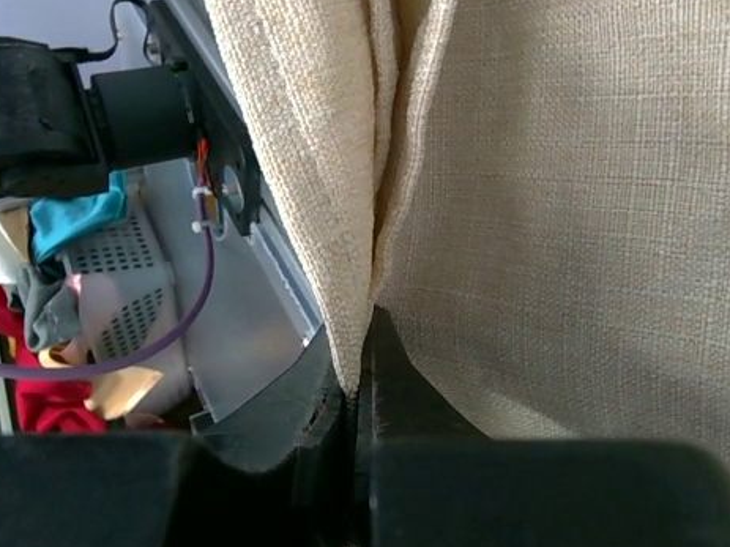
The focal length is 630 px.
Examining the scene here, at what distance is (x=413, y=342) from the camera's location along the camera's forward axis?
0.16m

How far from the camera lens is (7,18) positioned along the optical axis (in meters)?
0.59

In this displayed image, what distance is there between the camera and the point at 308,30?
9.6cm

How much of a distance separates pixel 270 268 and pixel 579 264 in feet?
0.91

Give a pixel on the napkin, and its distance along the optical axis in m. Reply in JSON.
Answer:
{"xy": [633, 142], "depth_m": 0.109}

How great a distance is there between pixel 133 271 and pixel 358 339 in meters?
0.67

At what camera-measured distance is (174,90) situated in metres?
0.39

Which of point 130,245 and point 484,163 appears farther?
point 130,245

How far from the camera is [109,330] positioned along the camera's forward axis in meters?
0.72

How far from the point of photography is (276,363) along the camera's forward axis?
0.43 metres

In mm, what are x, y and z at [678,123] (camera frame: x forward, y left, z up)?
(101, -52, 25)

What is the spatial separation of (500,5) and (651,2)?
0.03m

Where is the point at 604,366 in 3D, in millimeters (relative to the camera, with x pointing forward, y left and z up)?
(125, -48, -19)

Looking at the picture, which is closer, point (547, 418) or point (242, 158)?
point (547, 418)

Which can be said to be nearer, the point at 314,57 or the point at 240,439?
the point at 240,439

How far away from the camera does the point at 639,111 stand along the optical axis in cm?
10.6

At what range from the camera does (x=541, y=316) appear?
0.14 meters

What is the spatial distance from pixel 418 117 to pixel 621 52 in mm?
38
